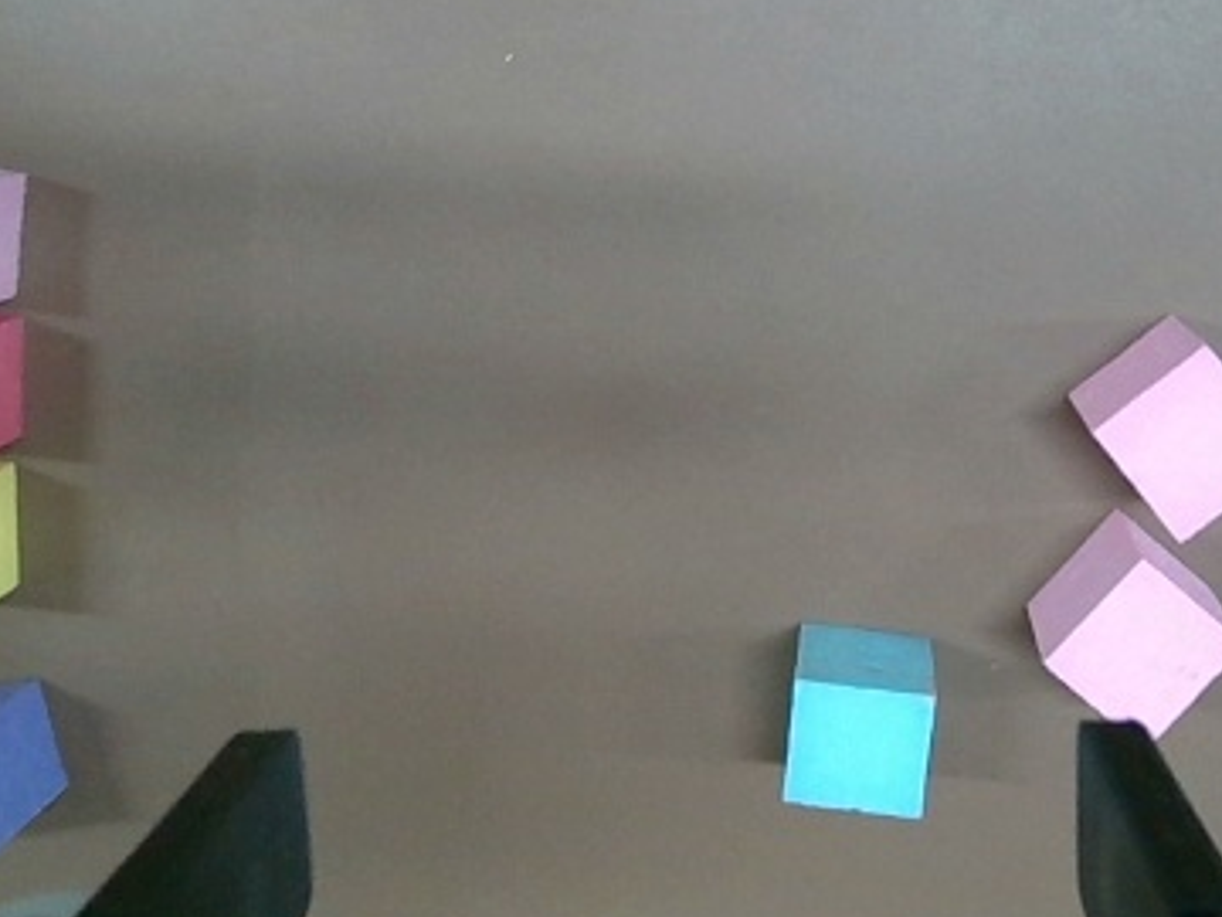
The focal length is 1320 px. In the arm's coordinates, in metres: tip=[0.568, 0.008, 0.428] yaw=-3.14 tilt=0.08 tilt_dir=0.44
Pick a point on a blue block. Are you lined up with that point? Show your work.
Blue block: at (860, 697)
Where the gripper would land: (820, 252)
Error right in the picture: about 0.018 m
Error up in the picture: about -0.186 m
Picture right, in the arm's axes = (cos(yaw), sin(yaw)) = (cos(-3.14), sin(-3.14)) = (-1.000, -0.002)
Picture up, in the arm's axes = (-sin(yaw), cos(yaw)) = (0.002, -1.000)
Move = error right * picture right + error up * picture up = 0.018 * (-1.000, -0.002) + (-0.186) * (0.002, -1.000) = (-0.018, 0.186) m
Target = tip + move = (0.568, 0.008) + (-0.018, 0.186) = (0.550, 0.194) m
Length of the move = sqrt((-0.018)^2 + 0.186^2) = 0.187 m
Lined up (within 0.02 m)? 0.187 >= 0.02, so no
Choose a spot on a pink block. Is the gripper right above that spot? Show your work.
Pink block: at (1169, 412)
Where the gripper would land: (820, 252)
Error right in the picture: about 0.144 m
Error up in the picture: about -0.058 m
Picture right, in the arm's axes = (cos(yaw), sin(yaw)) = (cos(-3.14), sin(-3.14)) = (-1.000, -0.002)
Picture up, in the arm's axes = (-sin(yaw), cos(yaw)) = (0.002, -1.000)
Move = error right * picture right + error up * picture up = 0.144 * (-1.000, -0.002) + (-0.058) * (0.002, -1.000) = (-0.144, 0.058) m
Target = tip + move = (0.568, 0.008) + (-0.144, 0.058) = (0.424, 0.066) m
Length of the move = sqrt((-0.144)^2 + 0.058^2) = 0.155 m
Lined up (within 0.02 m)? 0.155 >= 0.02, so no
